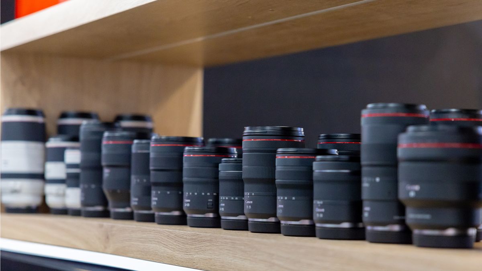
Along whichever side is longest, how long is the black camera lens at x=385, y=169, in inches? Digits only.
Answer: 6.4
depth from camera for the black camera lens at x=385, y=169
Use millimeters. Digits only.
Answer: 1262
